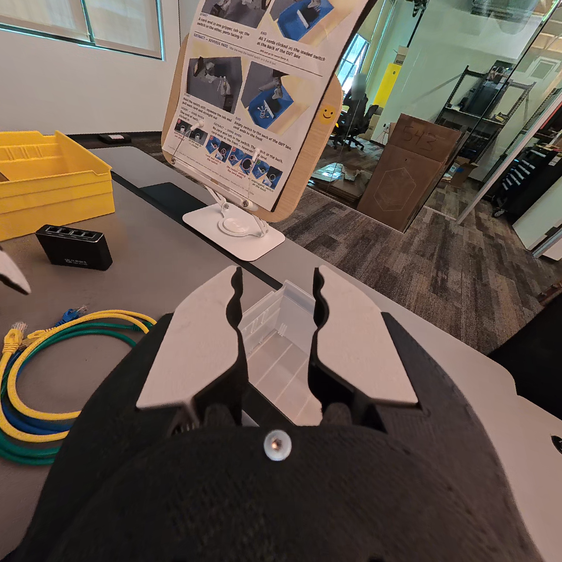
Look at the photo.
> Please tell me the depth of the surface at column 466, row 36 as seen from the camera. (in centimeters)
425.9cm
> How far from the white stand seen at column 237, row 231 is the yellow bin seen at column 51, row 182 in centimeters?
33.9cm
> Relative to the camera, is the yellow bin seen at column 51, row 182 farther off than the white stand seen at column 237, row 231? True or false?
False
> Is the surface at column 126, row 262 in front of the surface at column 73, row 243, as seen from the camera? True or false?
False
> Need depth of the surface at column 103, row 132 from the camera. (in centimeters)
254.0cm
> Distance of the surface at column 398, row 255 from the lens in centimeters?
220.4cm
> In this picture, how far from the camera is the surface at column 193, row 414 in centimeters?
6.4cm
